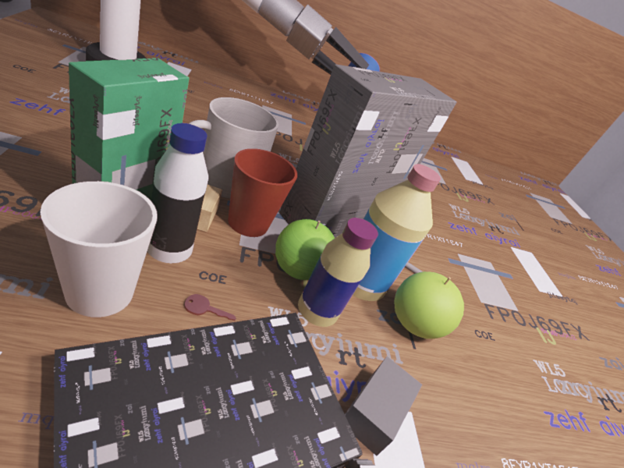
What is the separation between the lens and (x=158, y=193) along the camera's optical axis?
1.159 feet

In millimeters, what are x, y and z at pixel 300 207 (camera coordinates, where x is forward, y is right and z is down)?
(495, -14, -33)

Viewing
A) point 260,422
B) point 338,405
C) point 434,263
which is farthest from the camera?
point 434,263

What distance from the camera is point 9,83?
0.547 meters

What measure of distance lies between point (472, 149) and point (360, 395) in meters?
0.872

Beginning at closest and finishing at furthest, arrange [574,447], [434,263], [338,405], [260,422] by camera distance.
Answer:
[260,422] → [338,405] → [574,447] → [434,263]

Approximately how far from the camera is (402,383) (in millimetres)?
349

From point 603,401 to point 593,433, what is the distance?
0.216 feet

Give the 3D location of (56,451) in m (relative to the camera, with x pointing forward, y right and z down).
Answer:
(0.235, -0.155, 0.131)

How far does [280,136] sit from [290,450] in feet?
1.815

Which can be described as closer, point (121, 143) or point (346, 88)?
point (121, 143)

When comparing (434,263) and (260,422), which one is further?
(434,263)

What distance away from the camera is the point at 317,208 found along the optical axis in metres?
0.471

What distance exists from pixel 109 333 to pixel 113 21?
524 millimetres

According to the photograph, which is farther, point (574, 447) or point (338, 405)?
point (574, 447)

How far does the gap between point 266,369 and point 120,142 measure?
224mm

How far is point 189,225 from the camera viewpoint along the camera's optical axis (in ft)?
1.243

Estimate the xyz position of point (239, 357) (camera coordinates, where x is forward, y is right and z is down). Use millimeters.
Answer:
(325, -60, 103)

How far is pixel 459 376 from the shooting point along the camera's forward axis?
1.381 feet

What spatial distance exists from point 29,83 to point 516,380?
76.2 centimetres

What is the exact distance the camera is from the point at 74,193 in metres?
0.306

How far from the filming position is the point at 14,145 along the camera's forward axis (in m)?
0.454

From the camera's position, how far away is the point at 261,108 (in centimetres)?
52.6
